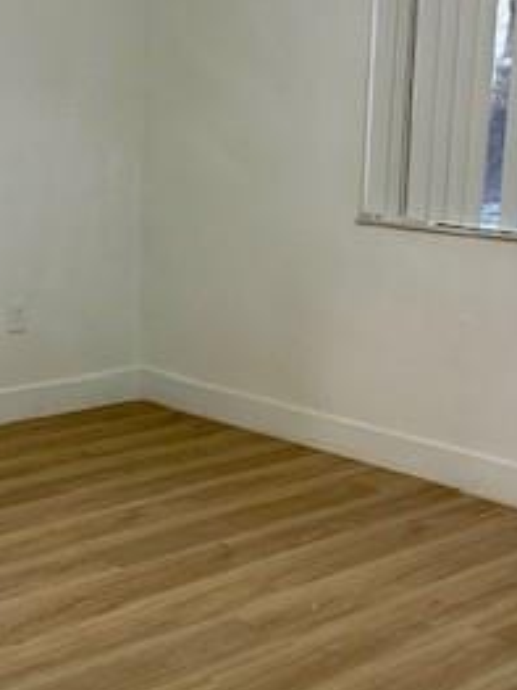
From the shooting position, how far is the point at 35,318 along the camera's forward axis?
511cm

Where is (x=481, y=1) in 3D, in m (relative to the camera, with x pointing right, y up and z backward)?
(0.71, 1.09, -4.13)

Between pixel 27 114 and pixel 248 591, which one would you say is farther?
pixel 27 114

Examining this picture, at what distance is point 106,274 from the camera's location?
5.34m

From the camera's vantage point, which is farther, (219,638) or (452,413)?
(452,413)

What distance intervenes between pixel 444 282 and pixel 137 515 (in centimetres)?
132

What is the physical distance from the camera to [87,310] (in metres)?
5.30

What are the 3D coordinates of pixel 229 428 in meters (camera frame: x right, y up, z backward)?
(-0.12, -0.34, -5.12)

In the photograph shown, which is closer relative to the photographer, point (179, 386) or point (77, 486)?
point (77, 486)

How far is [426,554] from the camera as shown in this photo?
3.77m

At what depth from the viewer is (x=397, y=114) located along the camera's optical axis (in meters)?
4.44

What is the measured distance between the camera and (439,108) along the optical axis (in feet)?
14.1

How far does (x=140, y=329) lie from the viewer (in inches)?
217

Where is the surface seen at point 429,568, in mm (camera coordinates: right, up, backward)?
(494, -649, -3667)

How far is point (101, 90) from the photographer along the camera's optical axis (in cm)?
517

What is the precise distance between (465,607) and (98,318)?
2454 mm

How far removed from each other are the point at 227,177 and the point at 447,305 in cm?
116

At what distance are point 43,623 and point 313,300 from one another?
2.00 metres

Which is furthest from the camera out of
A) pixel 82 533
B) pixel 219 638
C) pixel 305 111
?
pixel 305 111

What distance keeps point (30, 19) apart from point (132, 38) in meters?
0.50

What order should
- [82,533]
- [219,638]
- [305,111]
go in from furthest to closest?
[305,111]
[82,533]
[219,638]

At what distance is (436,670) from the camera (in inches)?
119

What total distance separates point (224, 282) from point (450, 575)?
1905 mm
